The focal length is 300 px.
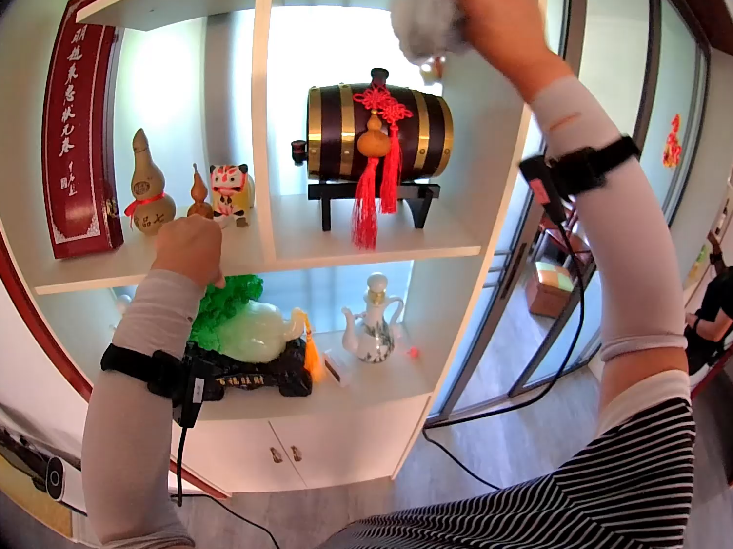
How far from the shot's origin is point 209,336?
50.2 cm

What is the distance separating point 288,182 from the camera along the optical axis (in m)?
0.533

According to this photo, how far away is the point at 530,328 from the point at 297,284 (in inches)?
78.17

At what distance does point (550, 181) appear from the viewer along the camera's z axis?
22.6cm

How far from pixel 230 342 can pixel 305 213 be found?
29.1cm

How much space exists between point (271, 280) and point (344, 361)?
277 millimetres

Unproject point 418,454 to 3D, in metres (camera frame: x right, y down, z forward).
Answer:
(0.252, 0.928, 1.328)

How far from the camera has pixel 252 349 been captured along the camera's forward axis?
0.557m

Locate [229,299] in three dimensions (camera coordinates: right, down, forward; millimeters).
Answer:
(-242, 44, 489)

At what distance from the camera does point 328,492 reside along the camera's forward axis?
112.9cm

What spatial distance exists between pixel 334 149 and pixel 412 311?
517 millimetres

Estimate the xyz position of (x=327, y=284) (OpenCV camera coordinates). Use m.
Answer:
(-0.098, 0.024, 0.745)

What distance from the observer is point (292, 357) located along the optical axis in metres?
0.605

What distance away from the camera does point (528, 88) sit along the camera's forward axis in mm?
192

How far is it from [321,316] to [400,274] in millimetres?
239

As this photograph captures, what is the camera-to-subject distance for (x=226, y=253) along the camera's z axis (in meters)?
0.393

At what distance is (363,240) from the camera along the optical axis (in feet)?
1.334
